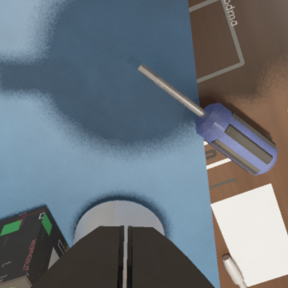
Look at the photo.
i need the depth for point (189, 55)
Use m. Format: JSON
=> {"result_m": 0.226}
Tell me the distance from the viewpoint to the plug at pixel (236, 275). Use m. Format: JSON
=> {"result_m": 0.280}
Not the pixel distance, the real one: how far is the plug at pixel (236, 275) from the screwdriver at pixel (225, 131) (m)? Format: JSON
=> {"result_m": 0.107}
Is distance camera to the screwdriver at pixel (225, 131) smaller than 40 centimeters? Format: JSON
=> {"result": true}
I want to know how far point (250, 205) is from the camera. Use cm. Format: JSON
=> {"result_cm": 26.6}
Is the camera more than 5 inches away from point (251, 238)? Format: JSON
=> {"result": true}
